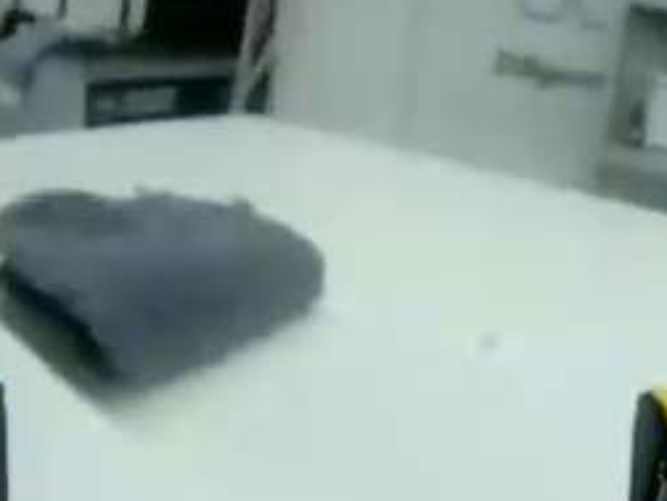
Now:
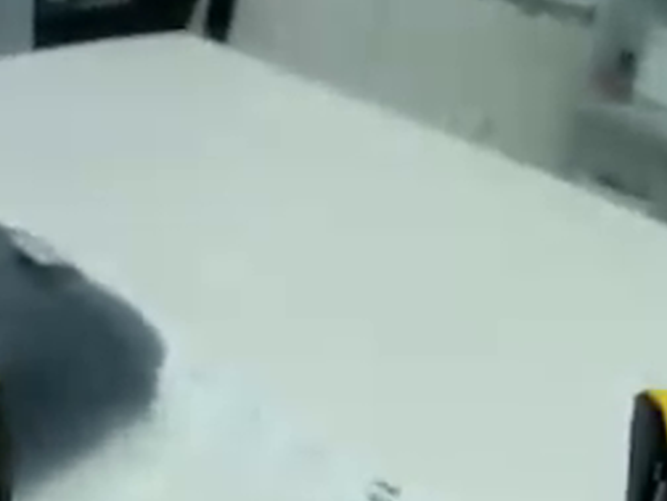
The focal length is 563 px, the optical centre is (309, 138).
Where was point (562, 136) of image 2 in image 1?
hidden
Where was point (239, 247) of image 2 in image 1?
[347, 233]
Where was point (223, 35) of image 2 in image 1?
hidden
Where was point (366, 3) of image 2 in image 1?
[392, 94]
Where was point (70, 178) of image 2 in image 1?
[201, 199]
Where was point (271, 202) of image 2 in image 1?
[361, 210]
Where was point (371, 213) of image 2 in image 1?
[438, 215]
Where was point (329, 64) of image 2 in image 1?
hidden
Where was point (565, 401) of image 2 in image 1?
[608, 306]
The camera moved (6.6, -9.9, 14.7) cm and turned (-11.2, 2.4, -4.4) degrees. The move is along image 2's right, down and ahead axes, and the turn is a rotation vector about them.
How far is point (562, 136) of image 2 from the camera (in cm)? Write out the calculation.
Match in image 1: hidden, so can't triangulate
Depth by eye ~ 223.3 cm
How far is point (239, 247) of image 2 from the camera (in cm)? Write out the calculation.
Match in image 1: (347, 233)
Lens distortion: small
Without the rotation = (347, 233) rotated by (11.2, -2.4, 4.4) degrees = (320, 124)
Shift in y = 124 - 247 = -123 px
Pixels from centre = 124 - 138 = -14 px
Depth = (focal length * move down - pixels from centre * move ahead) / shift = (563 * (-9.9) - (-14) * 14.7) / (-123) = (-5573.7 - (-205.8)) / (-123) = -5367.9 / (-123) = 43.6 cm
